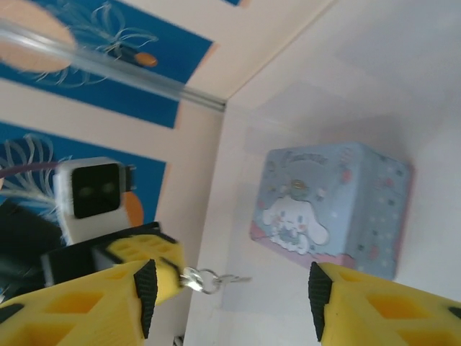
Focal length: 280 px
- How far must I translate sideways so my jaws align with the pale blue cartoon-printed tin located at (x=332, y=202)?
- right by 0.095 m
- how far do the fingers have to go forward to get to the pale blue cartoon-printed tin located at (x=332, y=202)
- around 0.160 m
